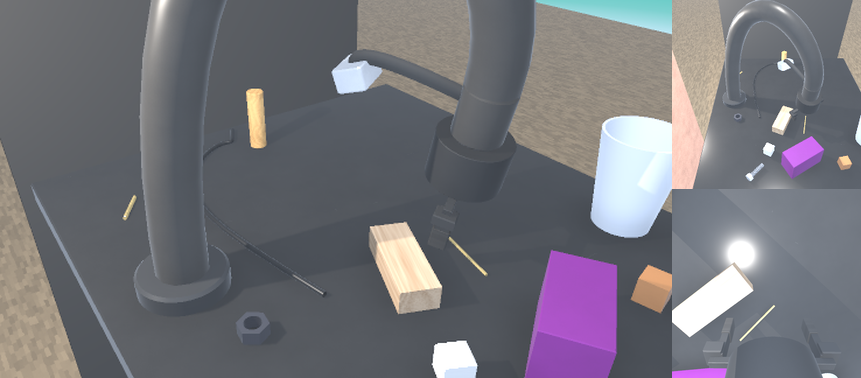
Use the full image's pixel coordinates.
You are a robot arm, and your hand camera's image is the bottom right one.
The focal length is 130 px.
Which sits closer to the camera, point (693,355) or the block at (711,300), in this frame?

the block at (711,300)

Distance of point (857,237) from the lens?

18.2 centimeters

I need to know which of point (853,268) and point (721,237) is farther from the camera.

point (853,268)

